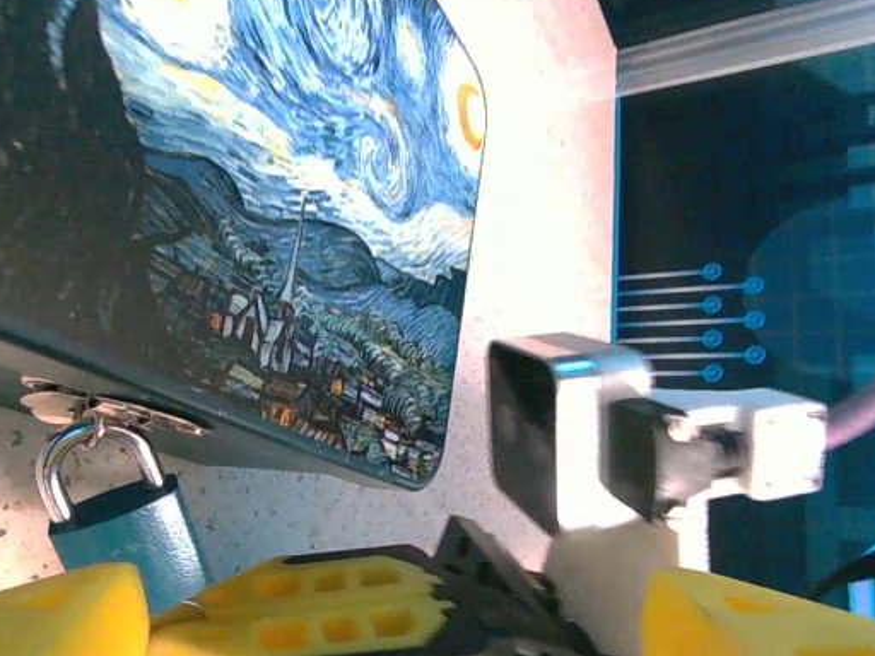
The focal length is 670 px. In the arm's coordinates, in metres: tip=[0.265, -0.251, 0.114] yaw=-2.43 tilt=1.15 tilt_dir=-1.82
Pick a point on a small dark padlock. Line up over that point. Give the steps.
Small dark padlock: pixel (137, 523)
Spot straight below the gripper: (67, 545)
Error right in the image: about 0.009 m
Error up in the image: about 0.004 m
Image right, in the arm's axes = (cos(yaw), sin(yaw)) = (cos(-2.43), sin(-2.43)) = (-0.757, -0.653)
Image up, in the arm's axes = (-sin(yaw), cos(yaw)) = (0.653, -0.757)
Move = error right * image right + error up * image up = 0.009 * (-0.757, -0.653) + 0.004 * (0.653, -0.757) = (-0.004, -0.009) m
Target = tip + move = (0.265, -0.251) + (-0.004, -0.009) = (0.261, -0.260) m
Length of the move = sqrt((-0.004)^2 + (-0.009)^2) = 0.010 m
Lined up already (within 0.02 m)? 0.010 < 0.02, so yes
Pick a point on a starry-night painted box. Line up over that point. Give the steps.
Starry-night painted box: pixel (168, 176)
Spot straight below the gripper: (67, 545)
Error right in the image: about -0.014 m, ignoring height (the point only appears right of the landing spot because of the viewpoint)
Error up in the image: about 0.062 m
Image right, in the arm's axes = (cos(yaw), sin(yaw)) = (cos(-2.43), sin(-2.43)) = (-0.757, -0.653)
Image up, in the arm's axes = (-sin(yaw), cos(yaw)) = (0.653, -0.757)
Move = error right * image right + error up * image up = -0.014 * (-0.757, -0.653) + 0.062 * (0.653, -0.757) = (0.051, -0.038) m
Target = tip + move = (0.265, -0.251) + (0.051, -0.038) = (0.316, -0.289) m
Length of the move = sqrt(0.051^2 + (-0.038)^2) = 0.064 m
Lined up already (within 0.02 m)? 0.064 >= 0.02, so no
